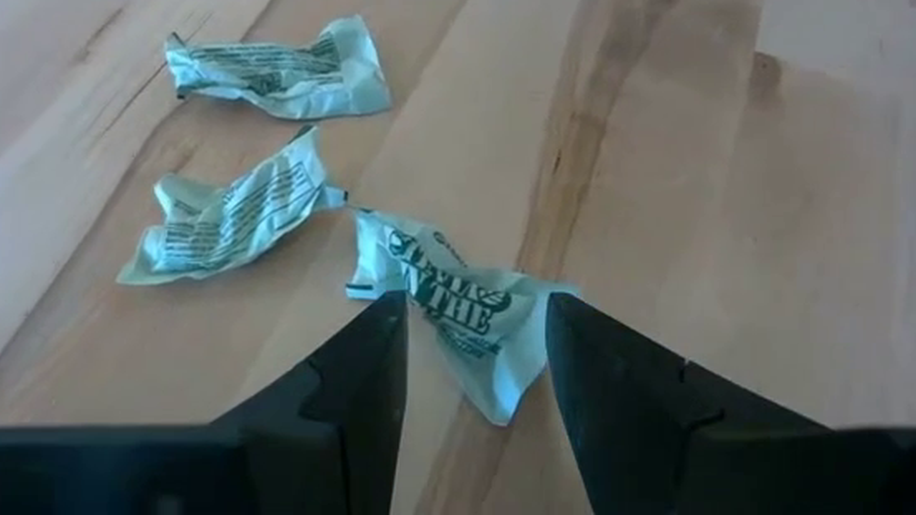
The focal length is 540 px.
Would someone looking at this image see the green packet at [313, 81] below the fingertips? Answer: No.
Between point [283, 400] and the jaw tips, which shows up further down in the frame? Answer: Point [283, 400] is further down in the frame.
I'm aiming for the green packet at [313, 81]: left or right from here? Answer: The answer is left.
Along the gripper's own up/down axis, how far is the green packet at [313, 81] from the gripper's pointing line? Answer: The green packet at [313, 81] is 1.6 in up.
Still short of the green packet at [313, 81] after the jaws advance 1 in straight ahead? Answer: Yes
